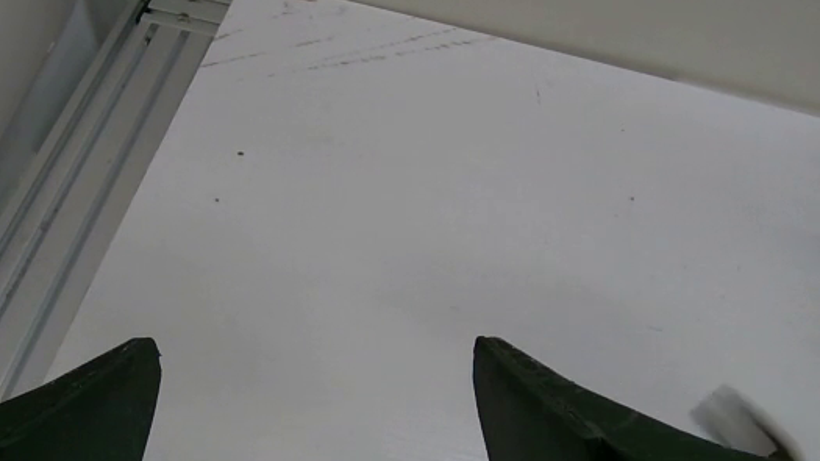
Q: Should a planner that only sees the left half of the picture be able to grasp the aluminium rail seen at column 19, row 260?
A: Yes
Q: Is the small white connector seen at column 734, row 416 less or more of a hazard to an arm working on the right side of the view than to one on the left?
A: More
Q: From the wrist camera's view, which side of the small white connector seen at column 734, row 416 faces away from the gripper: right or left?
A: Right
